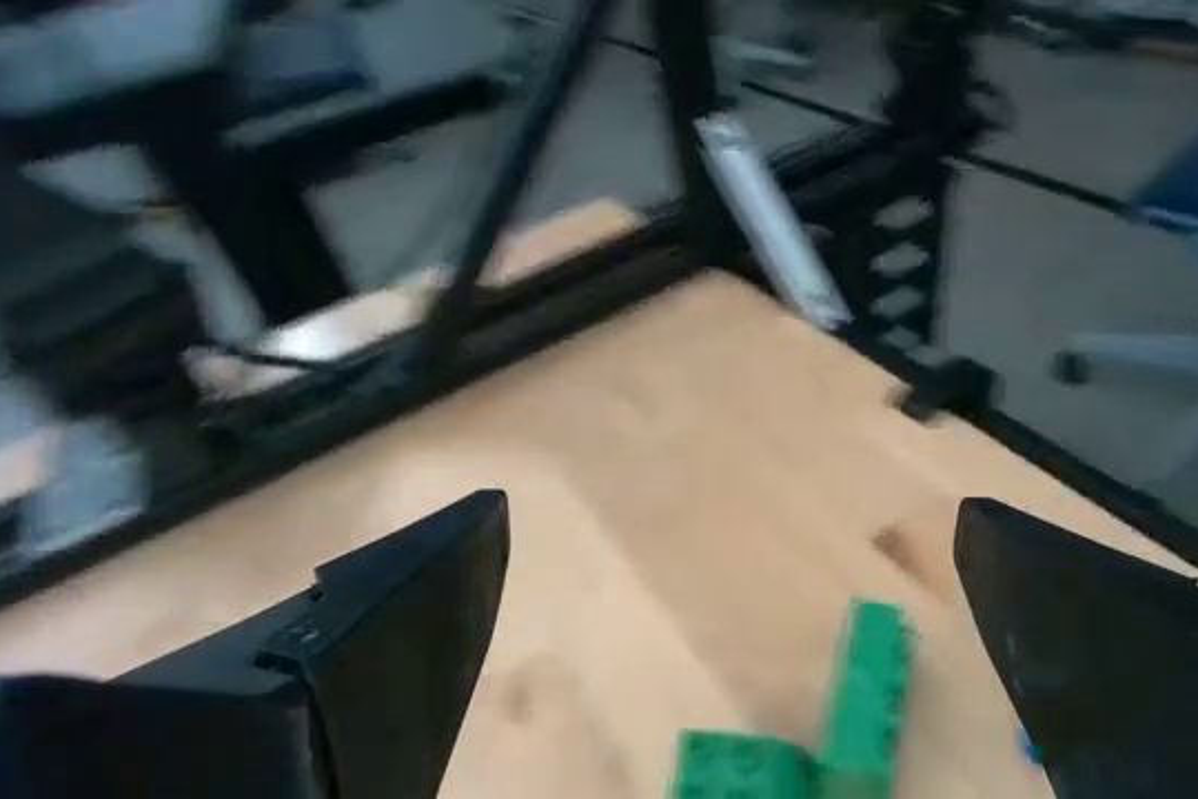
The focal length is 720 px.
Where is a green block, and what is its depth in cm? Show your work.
Location: (870, 686)
Opposite edges: (830, 696), (902, 708)
Apparent size = √((902 − 830)² + (708 − 696)²) = 73 px
Actual size ≈ 2.4 cm
Depth = focal length × actual size ÷ apparent size = 720 × 2.4 ÷ 73 = 23.7 cm
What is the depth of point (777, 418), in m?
0.398
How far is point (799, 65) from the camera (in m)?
3.127
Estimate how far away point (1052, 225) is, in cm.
200.8
